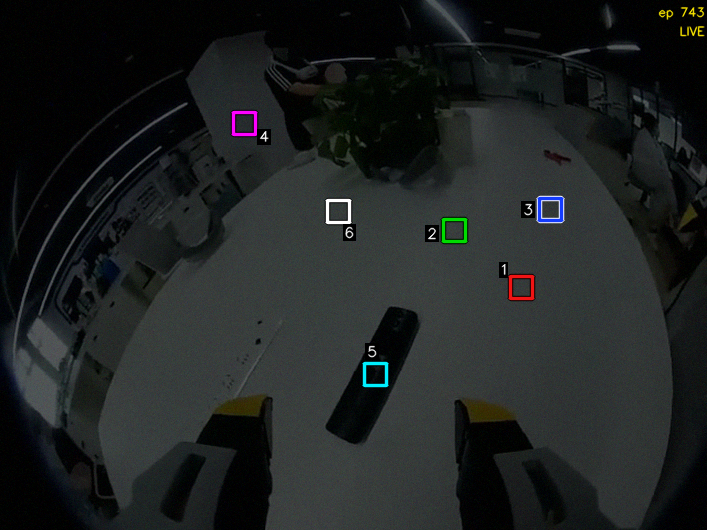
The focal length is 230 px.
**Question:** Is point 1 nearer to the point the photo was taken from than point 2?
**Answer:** yep

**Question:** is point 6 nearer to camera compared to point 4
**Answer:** yep

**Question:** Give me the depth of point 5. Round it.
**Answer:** 22 cm

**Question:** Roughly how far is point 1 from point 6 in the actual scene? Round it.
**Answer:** 36 cm

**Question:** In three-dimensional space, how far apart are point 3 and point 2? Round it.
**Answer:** 21 cm

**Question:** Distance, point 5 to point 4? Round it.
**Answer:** 289 cm

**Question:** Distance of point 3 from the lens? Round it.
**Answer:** 31 cm

